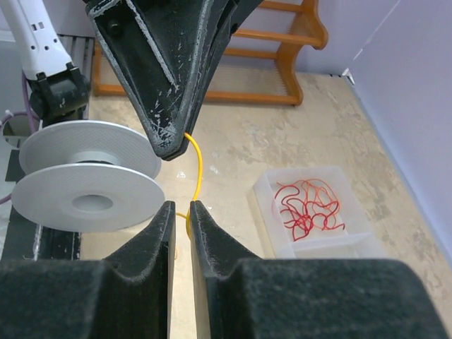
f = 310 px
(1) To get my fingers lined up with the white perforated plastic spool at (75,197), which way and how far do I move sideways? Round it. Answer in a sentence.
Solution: I'd say 14 cm left.
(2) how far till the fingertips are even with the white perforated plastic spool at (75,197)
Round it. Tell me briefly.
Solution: 14 cm forward.
